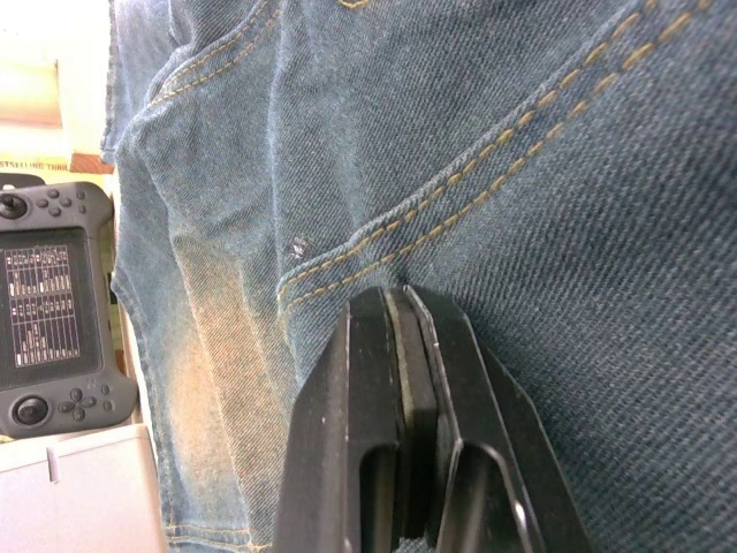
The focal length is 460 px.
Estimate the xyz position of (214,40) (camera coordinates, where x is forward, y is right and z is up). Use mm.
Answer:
(137, -47, 72)

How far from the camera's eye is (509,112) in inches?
3.14

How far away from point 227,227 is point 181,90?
0.153ft

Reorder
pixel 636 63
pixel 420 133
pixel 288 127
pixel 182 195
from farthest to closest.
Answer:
pixel 182 195
pixel 288 127
pixel 420 133
pixel 636 63

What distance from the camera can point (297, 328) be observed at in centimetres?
11.6

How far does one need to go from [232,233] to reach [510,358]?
0.096 m

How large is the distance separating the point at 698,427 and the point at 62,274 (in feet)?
1.501

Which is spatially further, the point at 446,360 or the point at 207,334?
the point at 207,334

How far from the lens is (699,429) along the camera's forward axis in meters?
0.063

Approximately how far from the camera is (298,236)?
115mm

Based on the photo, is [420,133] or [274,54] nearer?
[420,133]

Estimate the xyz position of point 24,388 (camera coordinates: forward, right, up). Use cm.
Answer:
(36.6, -28.1, -9.3)

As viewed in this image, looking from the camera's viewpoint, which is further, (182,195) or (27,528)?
(27,528)

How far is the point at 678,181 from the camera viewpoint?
61 millimetres

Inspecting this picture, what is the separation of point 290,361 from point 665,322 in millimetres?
92

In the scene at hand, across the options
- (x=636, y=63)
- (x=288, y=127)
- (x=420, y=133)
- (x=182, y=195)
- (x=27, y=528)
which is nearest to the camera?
(x=636, y=63)

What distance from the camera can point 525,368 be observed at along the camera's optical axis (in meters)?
0.080

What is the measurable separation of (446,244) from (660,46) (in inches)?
1.81

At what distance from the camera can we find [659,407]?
6.6 cm

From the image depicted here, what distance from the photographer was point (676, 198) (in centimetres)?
6.1

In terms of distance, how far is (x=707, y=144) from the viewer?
0.058 m

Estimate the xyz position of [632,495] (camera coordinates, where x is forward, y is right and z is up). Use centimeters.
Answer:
(6.8, 4.1, -3.4)
